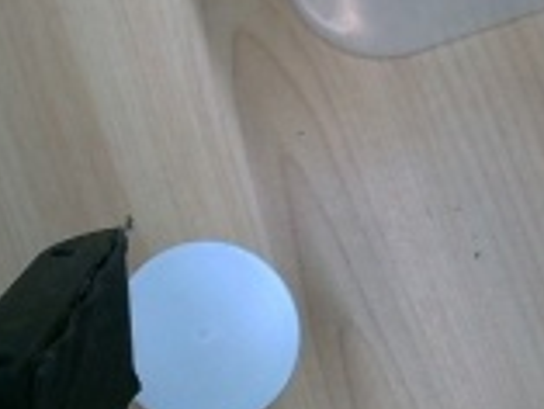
- the surface at (123, 199) distance from the surface at (393, 57) (mm): 87
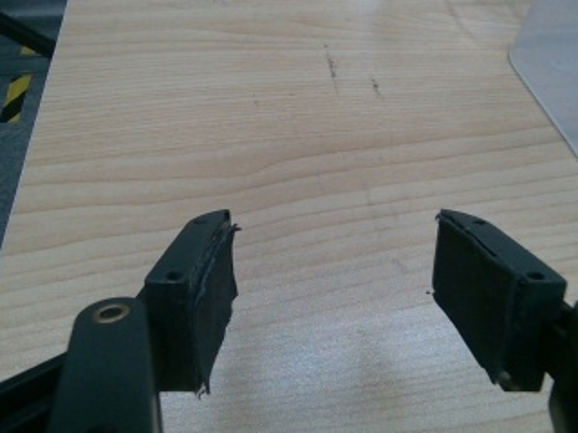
- the surface at (91, 143) distance from the surface at (309, 116) (mm): 105
